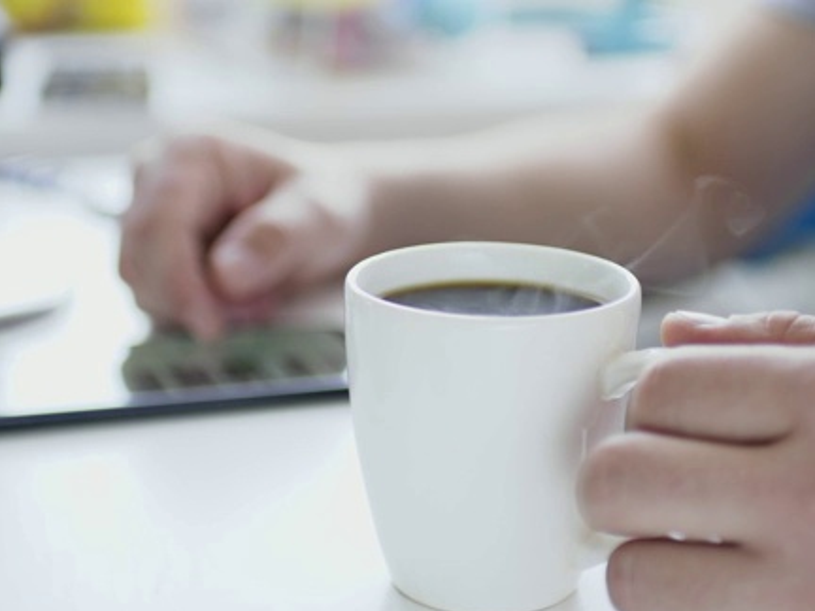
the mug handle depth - 58.1 cm.
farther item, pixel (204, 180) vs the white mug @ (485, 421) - Pixel (204, 180).
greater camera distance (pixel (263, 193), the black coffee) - Pixel (263, 193).
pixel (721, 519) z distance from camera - 55.0 cm.
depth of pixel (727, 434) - 55.6 cm.
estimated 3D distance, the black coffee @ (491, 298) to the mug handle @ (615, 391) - 6.0 cm.
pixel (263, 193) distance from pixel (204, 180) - 3.9 cm.
